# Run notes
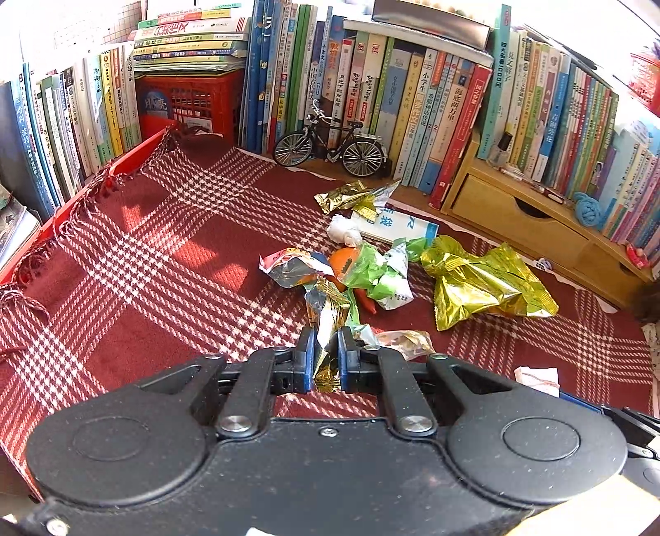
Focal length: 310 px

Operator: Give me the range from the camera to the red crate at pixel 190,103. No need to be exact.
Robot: The depth is 0.45 m.
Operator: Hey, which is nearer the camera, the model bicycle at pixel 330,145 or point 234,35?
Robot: The nearer one is point 234,35.
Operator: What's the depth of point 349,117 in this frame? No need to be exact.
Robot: The depth is 0.45 m.
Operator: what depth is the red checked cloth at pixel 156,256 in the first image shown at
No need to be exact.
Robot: I'd estimate 0.33 m.
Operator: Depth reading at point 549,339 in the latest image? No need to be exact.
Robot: Roughly 0.32 m.
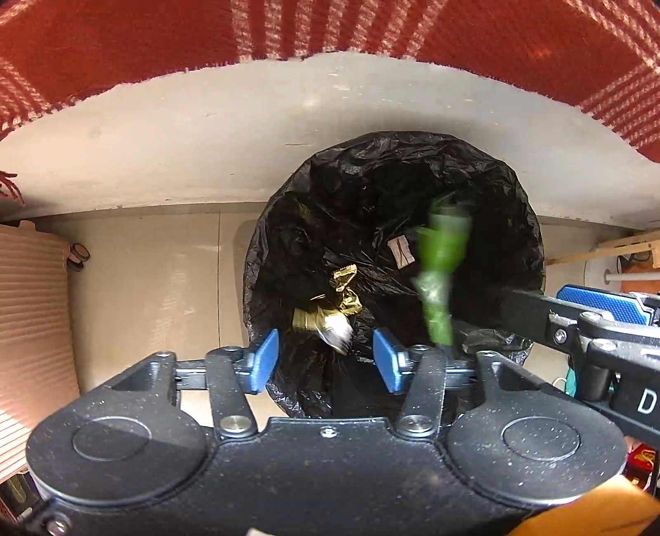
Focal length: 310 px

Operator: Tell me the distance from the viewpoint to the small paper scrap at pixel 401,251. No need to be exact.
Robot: Around 0.42 m.
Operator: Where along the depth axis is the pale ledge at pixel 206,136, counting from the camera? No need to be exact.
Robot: I'd estimate 0.29 m.
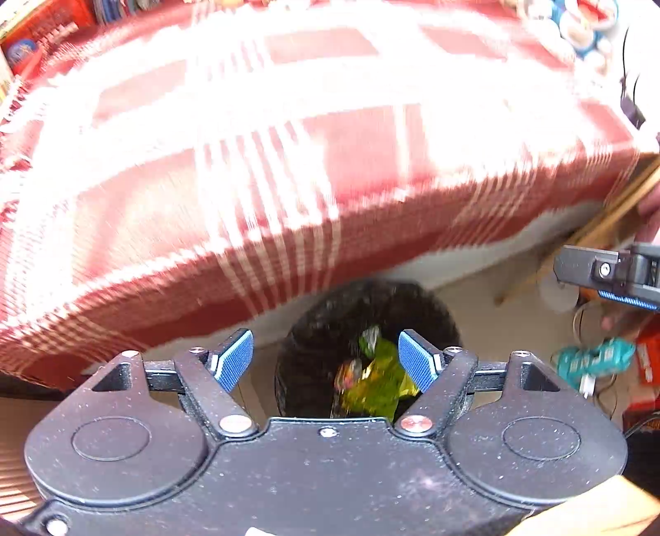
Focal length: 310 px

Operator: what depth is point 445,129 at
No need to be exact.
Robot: It's roughly 0.24 m from the lens.
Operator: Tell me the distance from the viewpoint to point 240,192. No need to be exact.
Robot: Roughly 0.20 m from the viewpoint.
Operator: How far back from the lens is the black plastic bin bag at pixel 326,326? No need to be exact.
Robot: Close to 0.48 m.
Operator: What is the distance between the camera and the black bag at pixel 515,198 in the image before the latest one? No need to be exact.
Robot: Depth: 0.27 m.
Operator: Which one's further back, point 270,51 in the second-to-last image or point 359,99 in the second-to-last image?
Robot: That would be point 359,99 in the second-to-last image.
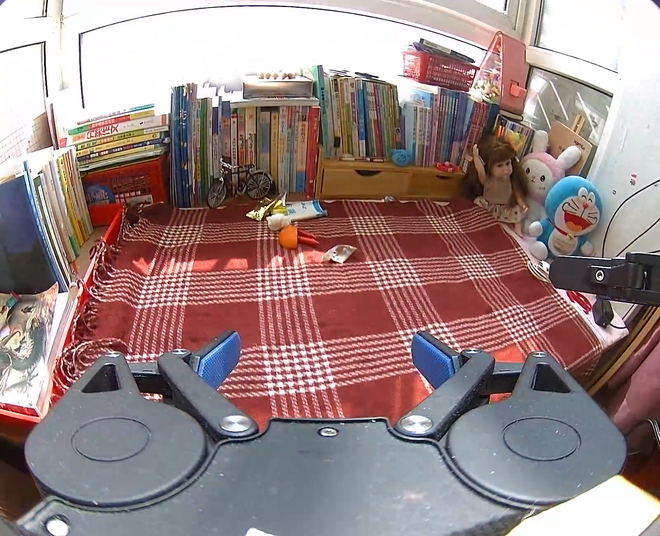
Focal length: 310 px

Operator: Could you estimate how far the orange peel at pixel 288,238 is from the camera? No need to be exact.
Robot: Roughly 0.59 m from the viewpoint.
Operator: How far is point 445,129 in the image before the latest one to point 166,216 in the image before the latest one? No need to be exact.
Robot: ~0.23 m
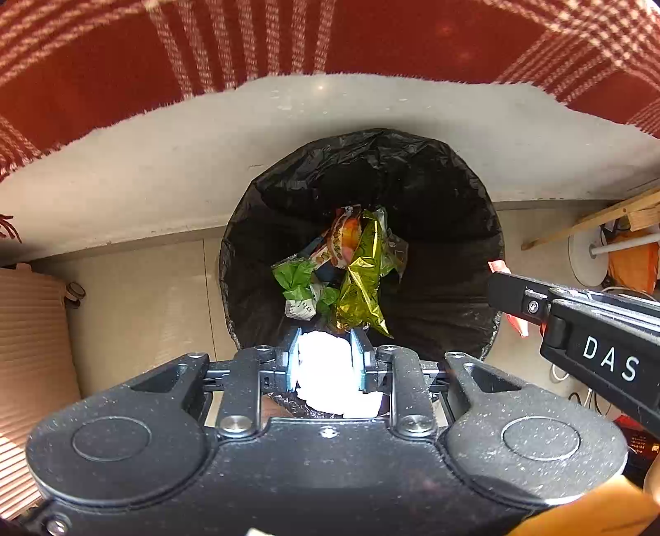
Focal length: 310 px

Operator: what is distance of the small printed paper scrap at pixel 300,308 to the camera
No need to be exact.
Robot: I'd estimate 0.38 m.
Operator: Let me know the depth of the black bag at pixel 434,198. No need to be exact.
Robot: Its depth is about 0.35 m.
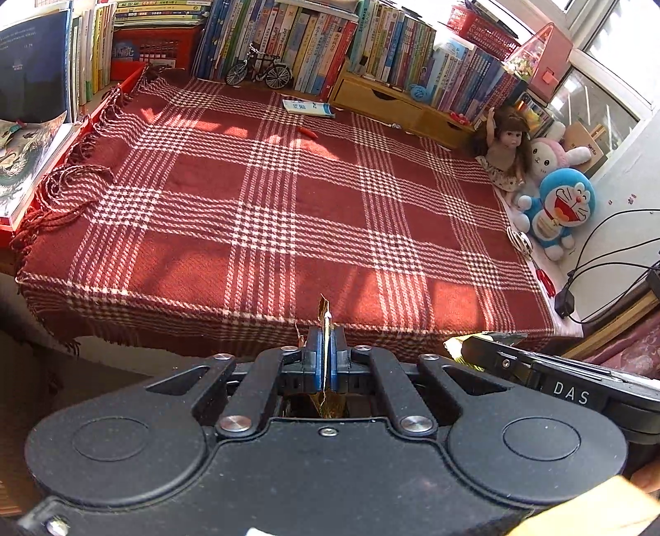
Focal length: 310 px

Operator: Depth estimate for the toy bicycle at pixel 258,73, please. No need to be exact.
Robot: 0.66 m or so.
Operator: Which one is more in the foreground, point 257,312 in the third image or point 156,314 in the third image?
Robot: Point 156,314 in the third image, it seems.
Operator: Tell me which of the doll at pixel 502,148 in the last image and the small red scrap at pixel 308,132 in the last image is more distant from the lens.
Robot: I think the doll.
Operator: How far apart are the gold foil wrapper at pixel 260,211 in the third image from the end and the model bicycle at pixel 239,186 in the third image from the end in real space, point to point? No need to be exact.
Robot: Estimated: 0.12 m.
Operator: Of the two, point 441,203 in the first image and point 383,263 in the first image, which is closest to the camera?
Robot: The nearer one is point 383,263 in the first image.
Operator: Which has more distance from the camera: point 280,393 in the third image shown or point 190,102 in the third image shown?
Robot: Point 280,393 in the third image shown is further.
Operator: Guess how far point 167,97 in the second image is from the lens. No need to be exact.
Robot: 0.21 m, roughly.
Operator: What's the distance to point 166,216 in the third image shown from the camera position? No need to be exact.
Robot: 0.19 m or so.
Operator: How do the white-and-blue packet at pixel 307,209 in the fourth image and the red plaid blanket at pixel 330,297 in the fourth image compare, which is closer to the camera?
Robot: I'd say the red plaid blanket.
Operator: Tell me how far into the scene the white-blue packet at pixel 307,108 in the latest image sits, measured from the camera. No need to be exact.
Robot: The depth is 0.66 m.
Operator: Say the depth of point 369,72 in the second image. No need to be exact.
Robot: It's roughly 0.19 m from the lens.
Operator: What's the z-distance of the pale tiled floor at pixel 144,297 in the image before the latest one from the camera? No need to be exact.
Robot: 0.61 m from the camera.
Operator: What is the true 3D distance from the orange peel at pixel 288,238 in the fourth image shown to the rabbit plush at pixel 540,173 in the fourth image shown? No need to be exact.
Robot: About 0.72 m apart.
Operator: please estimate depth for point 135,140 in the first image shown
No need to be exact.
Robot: The depth is 0.49 m.
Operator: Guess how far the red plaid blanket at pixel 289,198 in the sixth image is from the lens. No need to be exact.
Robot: Looks like 0.47 m.
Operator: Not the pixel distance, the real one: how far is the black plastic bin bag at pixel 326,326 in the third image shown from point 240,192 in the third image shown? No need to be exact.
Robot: Approximately 0.32 m.
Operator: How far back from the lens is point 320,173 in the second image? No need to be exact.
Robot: Its depth is about 0.26 m.
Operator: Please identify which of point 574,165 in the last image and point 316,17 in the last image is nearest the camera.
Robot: point 316,17 in the last image
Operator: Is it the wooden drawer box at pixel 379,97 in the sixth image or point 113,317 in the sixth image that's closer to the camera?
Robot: The closer one is point 113,317 in the sixth image.
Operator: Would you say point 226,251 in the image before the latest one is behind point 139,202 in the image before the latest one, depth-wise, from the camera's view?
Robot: no
